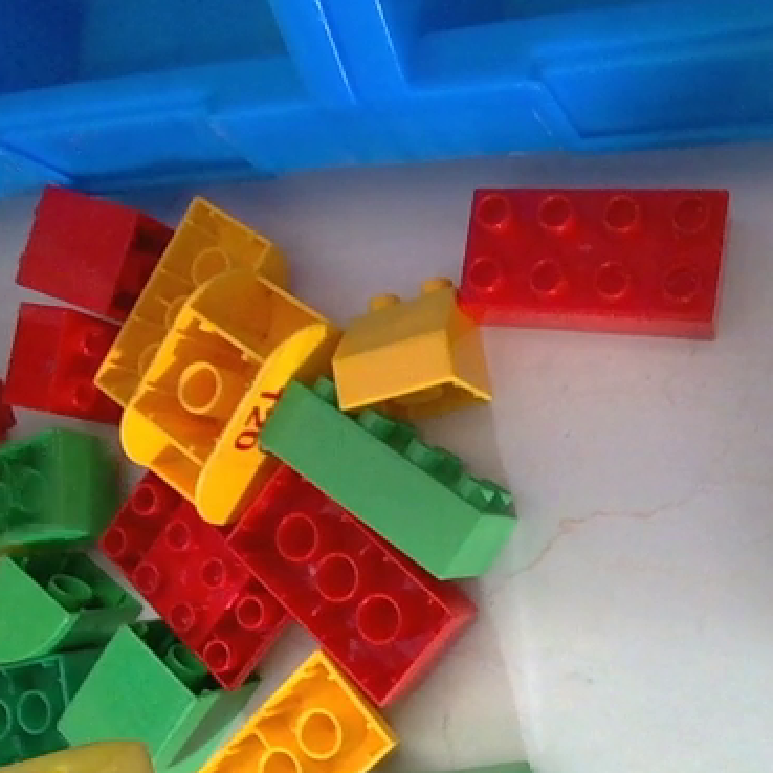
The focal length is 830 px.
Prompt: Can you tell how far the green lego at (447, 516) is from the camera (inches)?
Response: It's roughly 8 in from the lens.

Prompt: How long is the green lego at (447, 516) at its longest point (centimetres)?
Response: close to 7 cm

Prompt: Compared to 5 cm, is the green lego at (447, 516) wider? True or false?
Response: false

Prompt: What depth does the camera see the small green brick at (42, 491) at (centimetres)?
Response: Its depth is about 24 cm.

